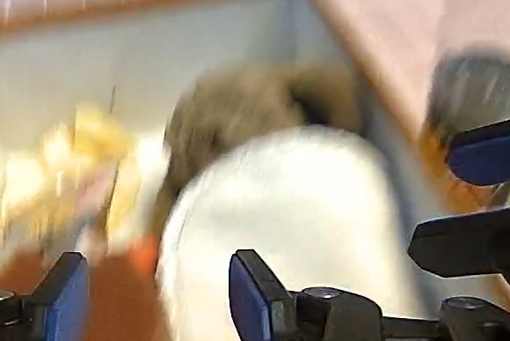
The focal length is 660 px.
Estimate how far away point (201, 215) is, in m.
0.283
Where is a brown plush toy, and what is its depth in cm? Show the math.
Position in the image: (239, 104)
Endpoints: (169, 161), (349, 70)
Size in the image = sqrt((349 - 169)^2 + (161 - 70)^2) = 202 px
Actual size: about 10.3 cm
Distance = focal length * actual size / size in the image = 660 * 10.3 / 202 = 33.7 cm
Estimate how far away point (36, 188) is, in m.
0.432
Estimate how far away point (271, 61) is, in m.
0.435
